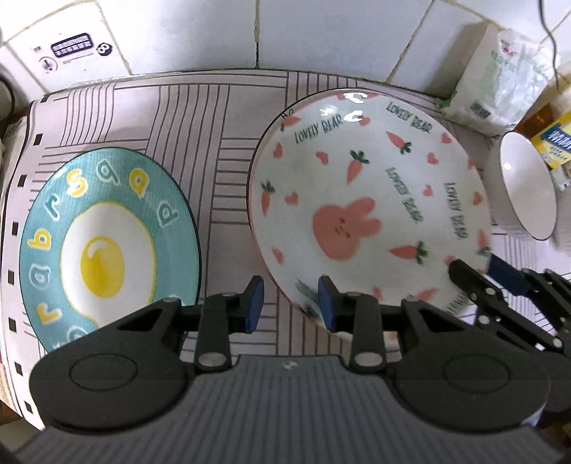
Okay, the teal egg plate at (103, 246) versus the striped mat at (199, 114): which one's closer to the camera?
the teal egg plate

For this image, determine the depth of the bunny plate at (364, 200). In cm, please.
20.7 centimeters

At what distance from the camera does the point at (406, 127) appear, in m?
0.204 meters

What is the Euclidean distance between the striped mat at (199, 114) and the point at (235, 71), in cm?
6.3 centimeters

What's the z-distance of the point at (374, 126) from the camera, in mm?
207 millimeters

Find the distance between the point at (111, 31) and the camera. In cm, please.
16.3 centimeters

